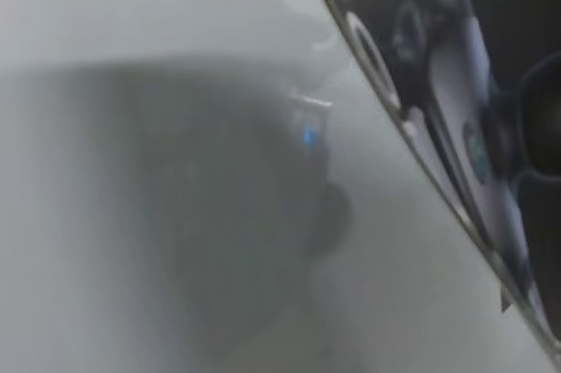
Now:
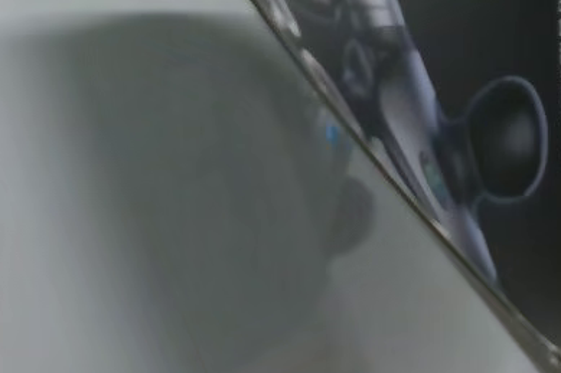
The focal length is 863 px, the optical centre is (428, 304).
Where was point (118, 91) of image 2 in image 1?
[119, 88]
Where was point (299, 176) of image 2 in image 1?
[300, 174]
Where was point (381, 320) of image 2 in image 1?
[382, 319]
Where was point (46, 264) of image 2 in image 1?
[46, 262]
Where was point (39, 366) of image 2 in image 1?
[39, 365]
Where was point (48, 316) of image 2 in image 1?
[48, 314]
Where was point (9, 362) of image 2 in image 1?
[8, 361]
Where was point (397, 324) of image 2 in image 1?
[398, 324]
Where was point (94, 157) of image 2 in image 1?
[94, 155]
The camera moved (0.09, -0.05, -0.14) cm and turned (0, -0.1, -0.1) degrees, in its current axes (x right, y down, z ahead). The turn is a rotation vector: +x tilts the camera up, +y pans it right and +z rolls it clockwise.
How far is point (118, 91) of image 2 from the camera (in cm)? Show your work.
In image 1: (119, 88)
Lens distortion: small
With the camera's turn undone = (119, 88) rotated by (0, 0.1, 0.1) degrees = (121, 88)
Parallax in x = 121 - 118 = 3 px, too small to triangulate
Depth ≈ 20.8 cm
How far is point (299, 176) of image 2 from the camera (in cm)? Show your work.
In image 1: (300, 174)
Lens distortion: small
With the camera's turn undone = (300, 174) rotated by (0, 0.1, 0.1) degrees = (302, 174)
Parallax in x = 302 - 299 = 3 px, too small to triangulate
Depth ≈ 27.4 cm
